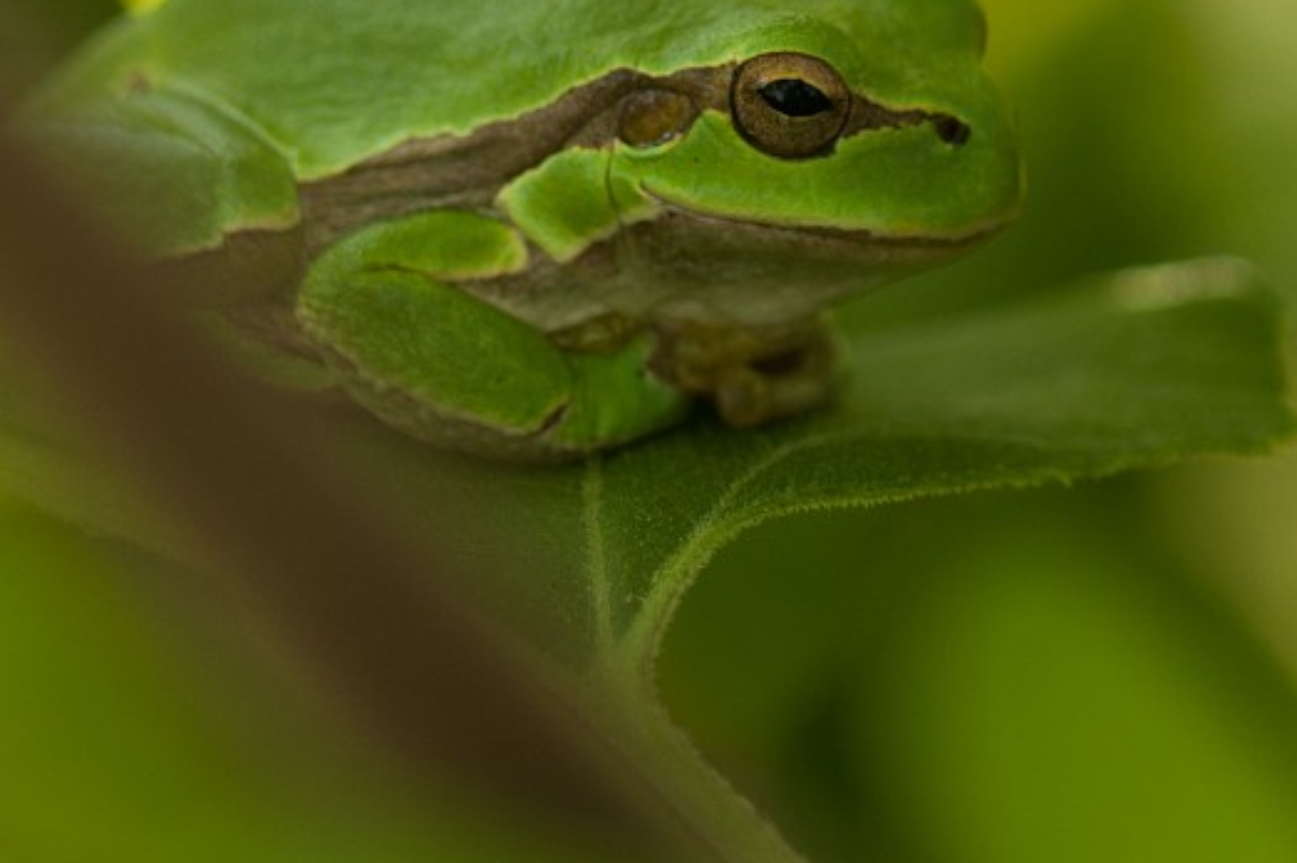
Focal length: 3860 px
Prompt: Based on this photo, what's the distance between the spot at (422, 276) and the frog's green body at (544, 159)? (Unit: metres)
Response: 0.007 metres

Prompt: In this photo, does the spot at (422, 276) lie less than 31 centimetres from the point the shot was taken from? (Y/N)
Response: Y

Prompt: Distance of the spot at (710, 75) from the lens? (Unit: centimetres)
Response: 14.8 centimetres

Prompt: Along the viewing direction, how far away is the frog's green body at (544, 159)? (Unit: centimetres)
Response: 15.3 centimetres

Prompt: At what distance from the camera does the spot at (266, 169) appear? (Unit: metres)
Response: 0.150 metres

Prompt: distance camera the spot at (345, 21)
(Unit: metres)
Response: 0.150 metres

